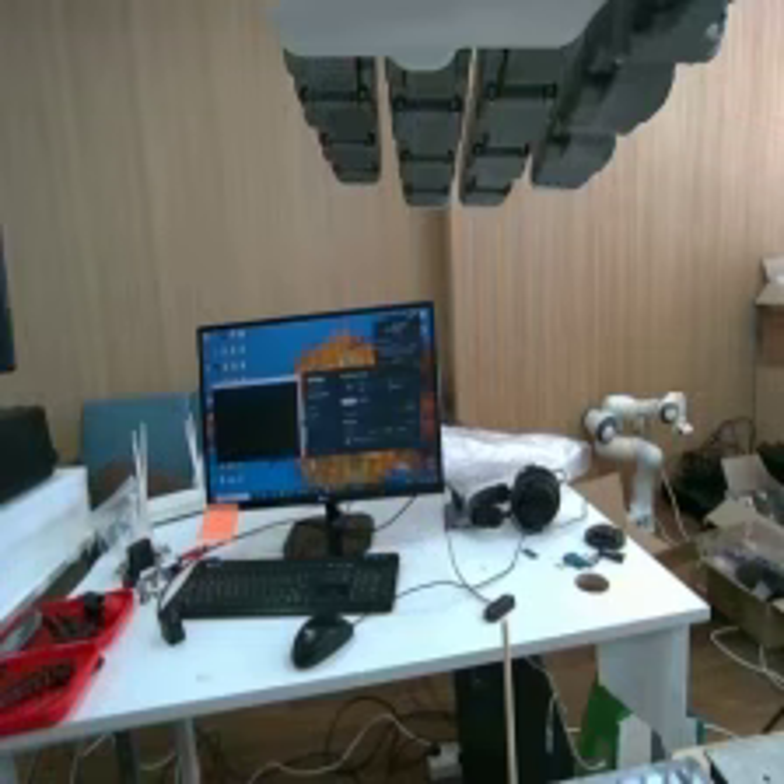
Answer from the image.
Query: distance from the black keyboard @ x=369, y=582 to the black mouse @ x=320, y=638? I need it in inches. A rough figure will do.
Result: 7 inches.
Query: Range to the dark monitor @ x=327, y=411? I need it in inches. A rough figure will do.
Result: 43 inches.
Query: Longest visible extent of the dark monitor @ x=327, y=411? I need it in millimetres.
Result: 539 millimetres.
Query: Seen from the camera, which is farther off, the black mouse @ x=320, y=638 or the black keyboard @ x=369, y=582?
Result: The black keyboard.
